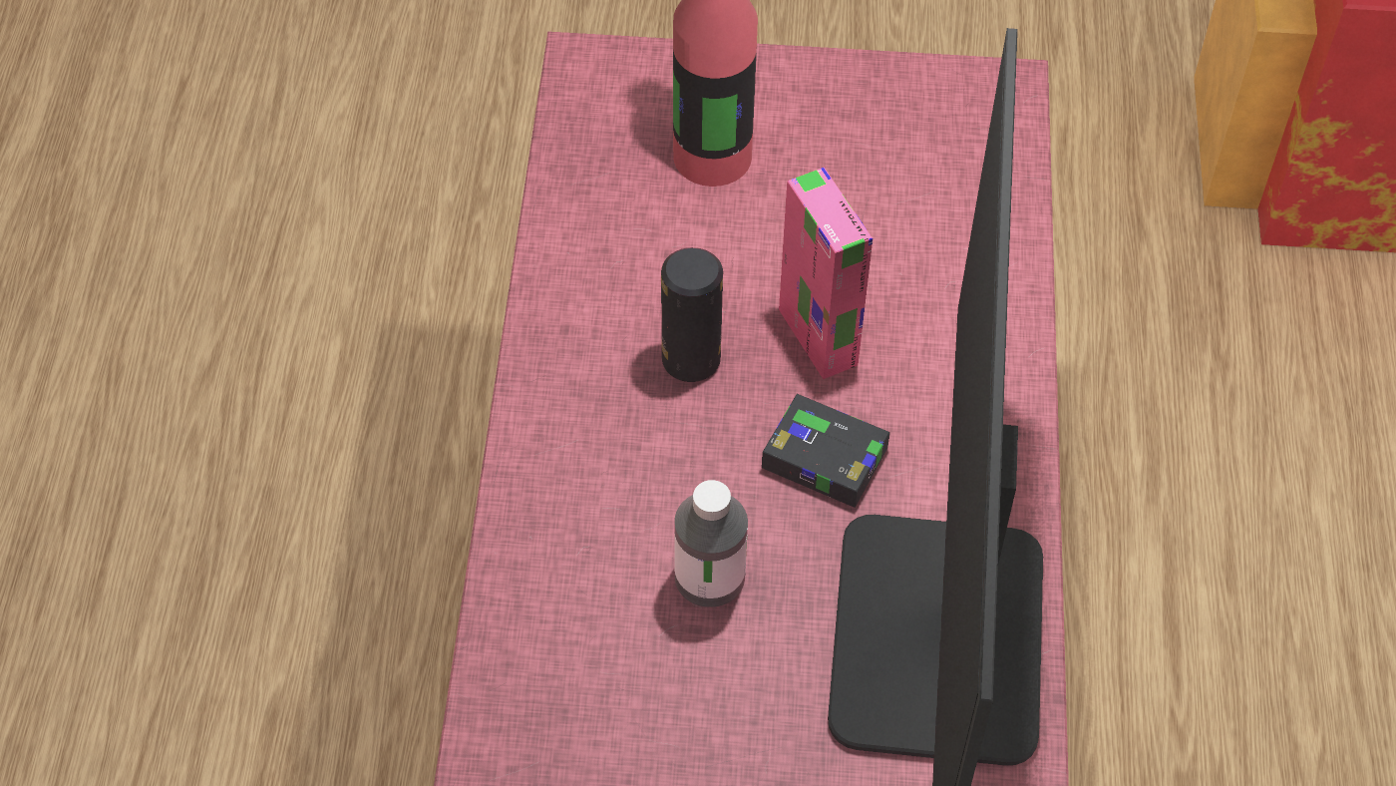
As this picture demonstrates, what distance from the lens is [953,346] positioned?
1.999 metres

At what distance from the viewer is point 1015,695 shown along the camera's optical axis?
178.6 cm

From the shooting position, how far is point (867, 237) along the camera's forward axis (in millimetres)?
1835

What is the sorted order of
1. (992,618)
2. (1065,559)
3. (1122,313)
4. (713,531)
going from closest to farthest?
1. (992,618)
2. (713,531)
3. (1065,559)
4. (1122,313)

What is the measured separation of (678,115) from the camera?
205.0cm

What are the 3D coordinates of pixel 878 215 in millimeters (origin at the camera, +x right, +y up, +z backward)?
(172, 168, -2086)

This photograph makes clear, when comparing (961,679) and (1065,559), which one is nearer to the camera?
(961,679)

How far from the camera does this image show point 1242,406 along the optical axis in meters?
3.106

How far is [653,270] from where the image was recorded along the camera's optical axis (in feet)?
6.711

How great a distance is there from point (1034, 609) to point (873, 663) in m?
0.145

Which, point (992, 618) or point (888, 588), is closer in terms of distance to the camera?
point (992, 618)

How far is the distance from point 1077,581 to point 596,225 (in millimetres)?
1131

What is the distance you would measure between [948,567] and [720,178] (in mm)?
550

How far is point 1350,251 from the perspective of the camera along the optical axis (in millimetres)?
3268

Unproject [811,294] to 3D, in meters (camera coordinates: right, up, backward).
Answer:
(0.099, 0.086, -1.921)

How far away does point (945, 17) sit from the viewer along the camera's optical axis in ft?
11.605

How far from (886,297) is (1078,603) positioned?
3.343ft
